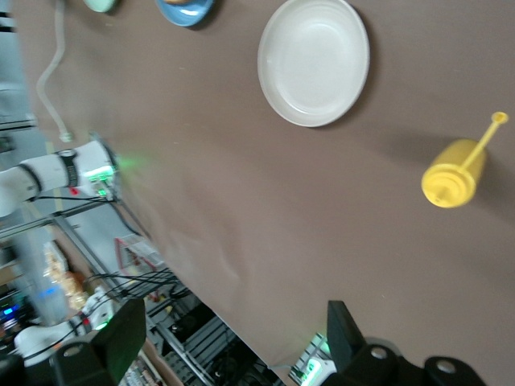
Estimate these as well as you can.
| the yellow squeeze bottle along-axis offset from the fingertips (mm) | 149 |
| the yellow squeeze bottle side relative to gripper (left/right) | right |
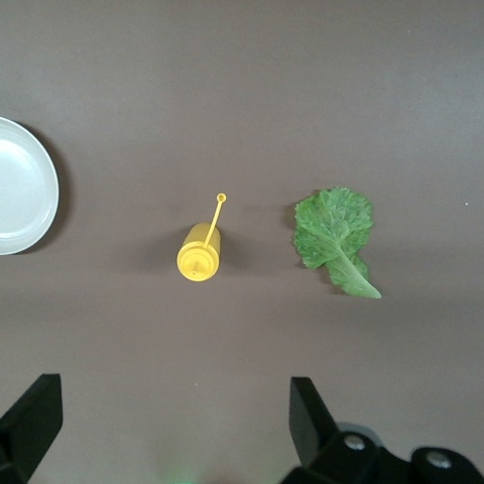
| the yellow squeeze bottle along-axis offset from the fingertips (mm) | 269 |
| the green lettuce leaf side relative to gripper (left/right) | right |
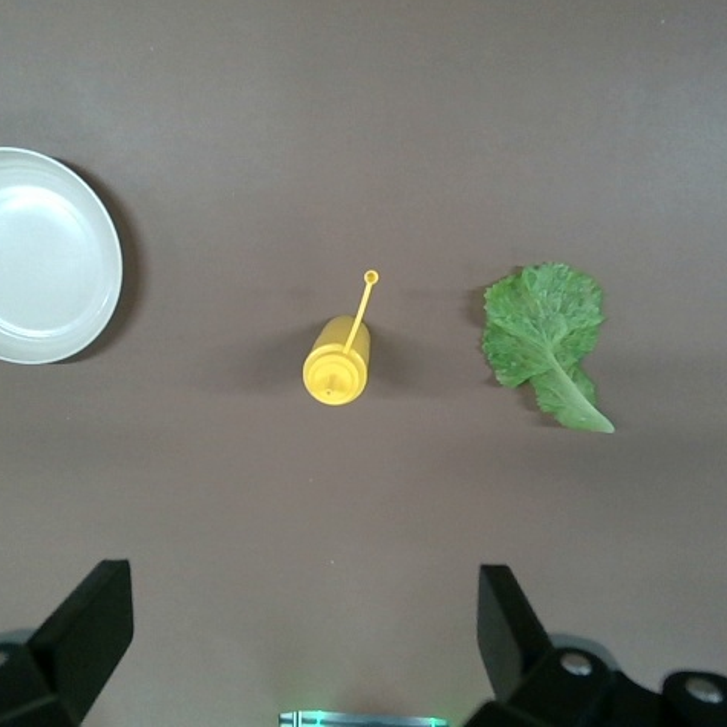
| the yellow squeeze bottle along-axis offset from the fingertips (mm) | 267 |
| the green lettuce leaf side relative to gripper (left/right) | right |
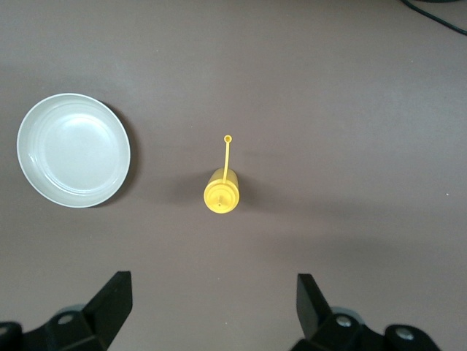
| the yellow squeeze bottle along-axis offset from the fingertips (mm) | 207 |
